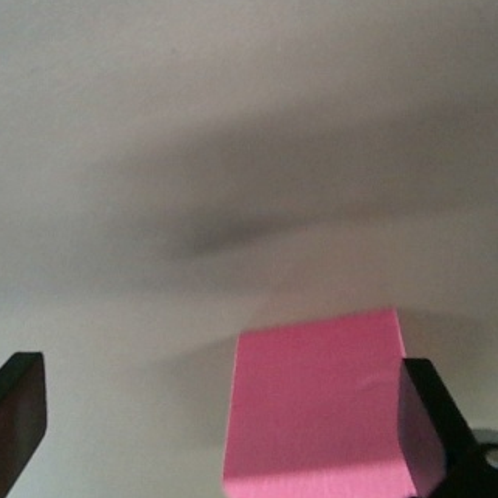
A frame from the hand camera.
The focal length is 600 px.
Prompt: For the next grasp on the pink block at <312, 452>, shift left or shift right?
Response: right

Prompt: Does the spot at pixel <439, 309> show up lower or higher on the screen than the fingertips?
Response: higher

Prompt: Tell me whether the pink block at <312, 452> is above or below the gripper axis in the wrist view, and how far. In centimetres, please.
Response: down 2.3 cm

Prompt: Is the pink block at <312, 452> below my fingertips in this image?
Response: yes

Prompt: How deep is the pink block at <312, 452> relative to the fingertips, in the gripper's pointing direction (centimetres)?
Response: around 0.7 cm

